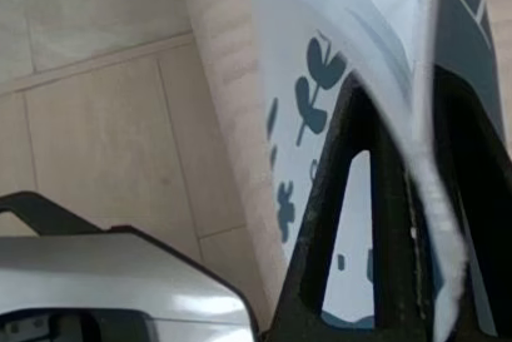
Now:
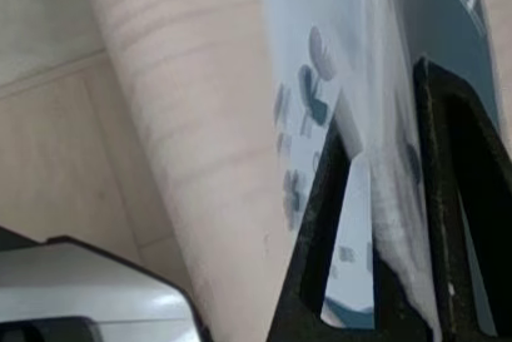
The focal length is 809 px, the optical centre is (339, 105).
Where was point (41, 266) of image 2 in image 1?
[103, 254]
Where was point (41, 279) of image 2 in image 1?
[102, 268]
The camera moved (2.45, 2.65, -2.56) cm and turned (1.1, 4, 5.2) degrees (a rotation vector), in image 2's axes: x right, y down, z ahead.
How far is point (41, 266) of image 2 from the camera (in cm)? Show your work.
Same point in image 1: (103, 254)
Lens distortion: small
With the camera's turn undone = (103, 254) rotated by (-1.1, -4, -5.2) degrees = (55, 298)
Shift in y = 298 − 266 = 32 px
Pixels from centre = 298 − 105 = 193 px
Depth = (focal length × move down − pixels from centre × move ahead) / shift = (809 × 2.65 − 193 × (-2.56)) / 32 = (2143.85 − (-494.08)) / 32 = 2637.93 / 32 = 82.4 cm
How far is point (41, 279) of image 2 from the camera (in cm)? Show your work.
Same point in image 1: (102, 268)
Lens distortion: small
With the camera's turn undone = (102, 268) rotated by (-1.1, -4, -5.2) degrees = (55, 312)
Shift in y = 312 − 279 = 33 px
Pixels from centre = 312 − 105 = 207 px
Depth = (focal length × move down − pixels from centre × move ahead) / shift = (809 × 2.65 − 207 × (-2.56)) / 33 = (2143.85 − (-529.92)) / 33 = 2673.77 / 33 = 81.0 cm
